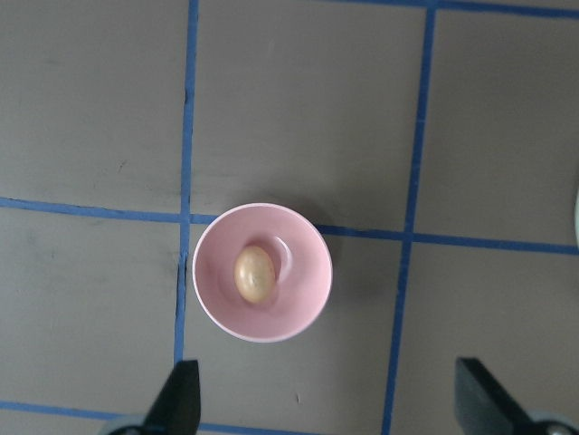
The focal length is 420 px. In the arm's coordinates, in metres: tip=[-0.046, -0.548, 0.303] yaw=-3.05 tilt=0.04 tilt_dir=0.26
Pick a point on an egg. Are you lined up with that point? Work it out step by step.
Egg: at (254, 274)
Spot straight below the gripper: (314, 248)
Error right in the image ~ -0.063 m
Error up in the image ~ -0.033 m
Image right, in the arm's axes = (cos(yaw), sin(yaw)) = (cos(-3.05), sin(-3.05)) = (-0.996, -0.091)
Image up, in the arm's axes = (-sin(yaw), cos(yaw)) = (0.091, -0.996)
Move = error right * image right + error up * image up = -0.063 * (-0.996, -0.091) + (-0.033) * (0.091, -0.996) = (0.060, 0.039) m
Goal = tip + move = (-0.046, -0.548) + (0.060, 0.039) = (0.014, -0.509) m
Length of the move = sqrt(0.060**2 + 0.039**2) = 0.072 m
Lined up (within 0.02 m)? 0.072 >= 0.02, so no
